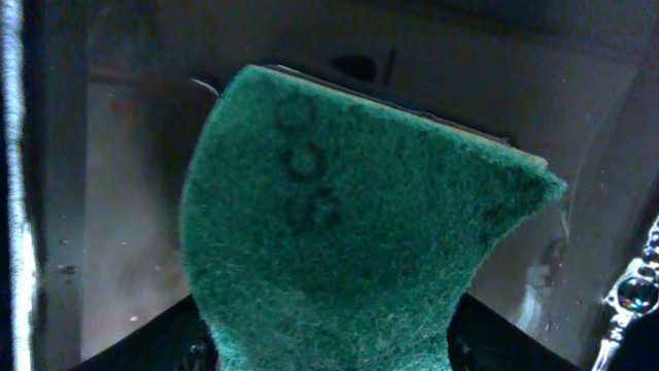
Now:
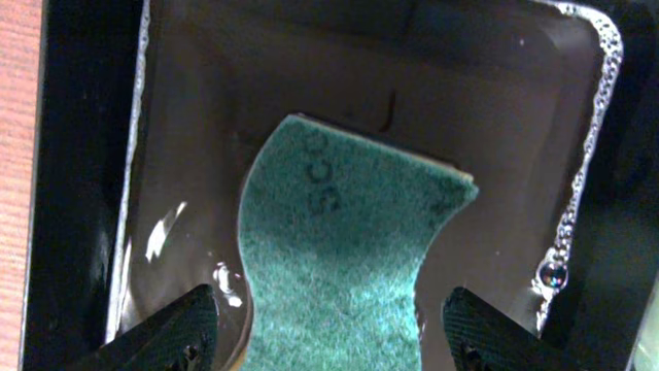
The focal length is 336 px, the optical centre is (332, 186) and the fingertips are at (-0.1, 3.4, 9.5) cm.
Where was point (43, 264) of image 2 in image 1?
out of view
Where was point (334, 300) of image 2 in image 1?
[333, 356]
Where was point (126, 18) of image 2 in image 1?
out of view
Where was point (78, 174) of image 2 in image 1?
out of view
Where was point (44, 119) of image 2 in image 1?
out of view
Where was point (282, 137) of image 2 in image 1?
[238, 104]
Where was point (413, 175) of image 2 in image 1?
[461, 165]
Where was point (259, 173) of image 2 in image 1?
[206, 166]
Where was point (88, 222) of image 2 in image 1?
out of view
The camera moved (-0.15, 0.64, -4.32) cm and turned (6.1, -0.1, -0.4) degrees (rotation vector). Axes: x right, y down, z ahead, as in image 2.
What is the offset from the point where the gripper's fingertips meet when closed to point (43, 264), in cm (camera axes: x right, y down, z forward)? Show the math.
Match in image 1: out of view, so can't triangulate
Estimated depth ≈ 9.7 cm
Right of the camera = (x − centre x) × depth / focal length = (43 − 332) × 9.7 / 336 = -8.3 cm
Down from the camera = (y − centre y) × depth / focal length = (264 − 186) × 9.7 / 336 = 2.3 cm
From the fingertips = (right, down, depth) − fingertips = (-8.3, 2.3, 9.7) − (-0.1, 3.4, 9.5) = (-8.2, -1.1, 0.2) cm
Between the fingers? no
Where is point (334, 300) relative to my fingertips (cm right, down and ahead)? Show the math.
Match in image 1: (333, 356)
Lens distortion: small
Corrected for the turn = (333, 356) rotated by (-6.1, 0.1, 0.4) degrees = (332, 404)
Shift in y = 404 − 300 = 104 px
Pixels from centre = 404 − 186 = 218 px
Depth = (focal length × move down − pixels from centre × move ahead) / shift = (336 × 0.64 − 218 × (-4.32)) / 104 = (215.04 − (-941.76)) / 104 = 1156.8 / 104 = 11.1 cm
Right of the camera = (x − centre x) × depth / focal length = (334 − 332) × 11.1 / 336 = 0.1 cm
Down from the camera = (y − centre y) × depth / focal length = (300 − 186) × 11.1 / 336 = 3.8 cm
From the fingertips = (right, down, depth) − fingertips = (0.1, 3.8, 11.1) − (-0.1, 3.4, 9.5) = (0.2, 0.4, 1.6) cm
Between the fingers? maybe
